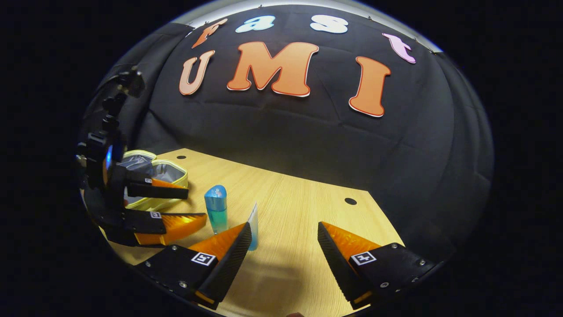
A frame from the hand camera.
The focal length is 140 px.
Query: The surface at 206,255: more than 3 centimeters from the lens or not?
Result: yes
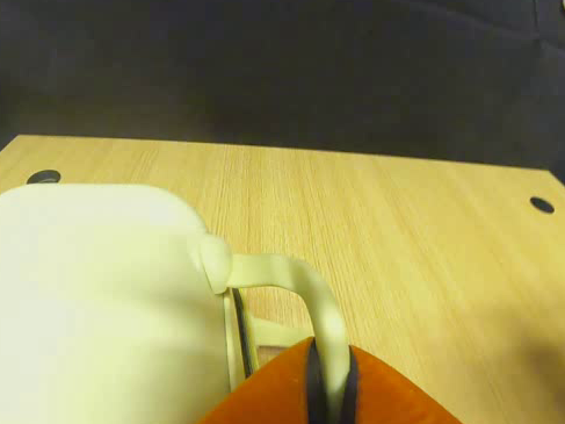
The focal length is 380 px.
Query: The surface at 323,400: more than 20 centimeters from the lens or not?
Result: no
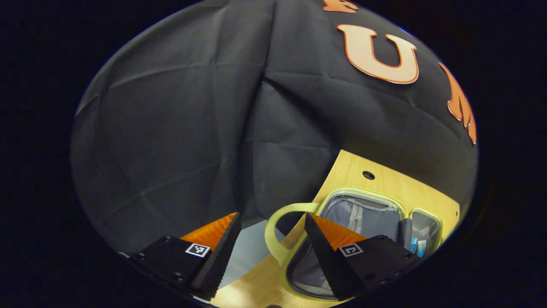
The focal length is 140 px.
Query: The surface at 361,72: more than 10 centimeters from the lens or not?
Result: yes
